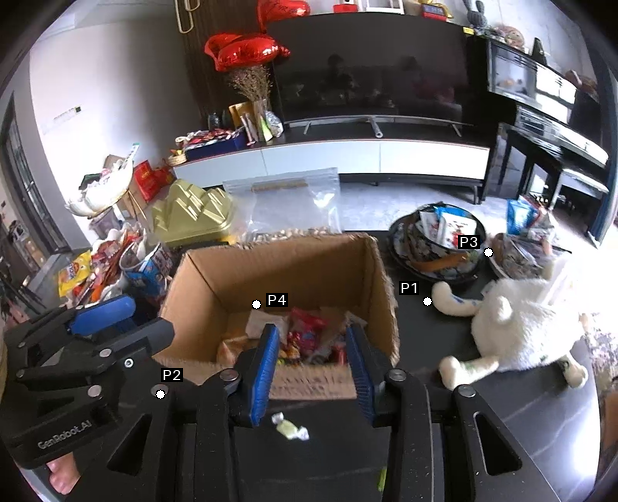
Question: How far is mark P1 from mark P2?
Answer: ~15 inches

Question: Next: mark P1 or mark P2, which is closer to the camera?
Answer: Mark P2

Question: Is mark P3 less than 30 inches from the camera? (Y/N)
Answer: Y

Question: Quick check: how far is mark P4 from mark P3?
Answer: ~18 inches

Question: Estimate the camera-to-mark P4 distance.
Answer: ~14 inches

